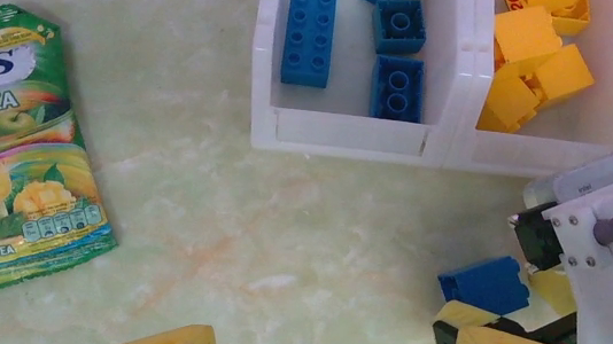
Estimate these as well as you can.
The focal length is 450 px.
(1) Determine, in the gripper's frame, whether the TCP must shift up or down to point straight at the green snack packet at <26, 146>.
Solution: Move down.
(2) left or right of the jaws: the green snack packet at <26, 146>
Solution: My answer: left.
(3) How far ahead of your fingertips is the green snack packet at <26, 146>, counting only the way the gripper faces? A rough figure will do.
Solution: 17 centimetres more.
